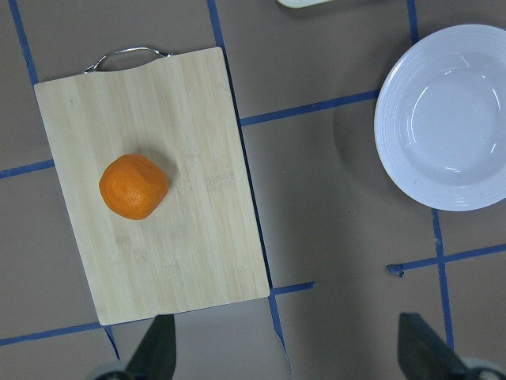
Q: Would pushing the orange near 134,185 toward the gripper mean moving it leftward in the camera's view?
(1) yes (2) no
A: 2
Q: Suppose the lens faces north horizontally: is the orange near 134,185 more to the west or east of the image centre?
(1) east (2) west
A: 2
